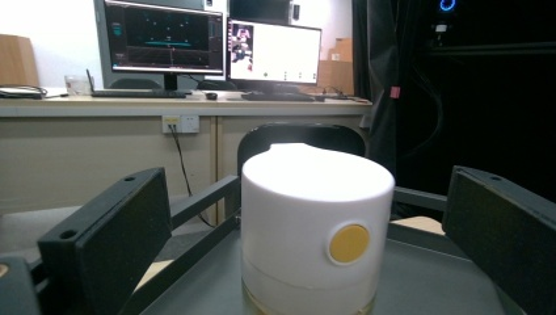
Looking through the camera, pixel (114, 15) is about 1.5 m away.
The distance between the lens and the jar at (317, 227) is 0.1 m.
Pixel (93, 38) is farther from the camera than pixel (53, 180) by 1.6 m.
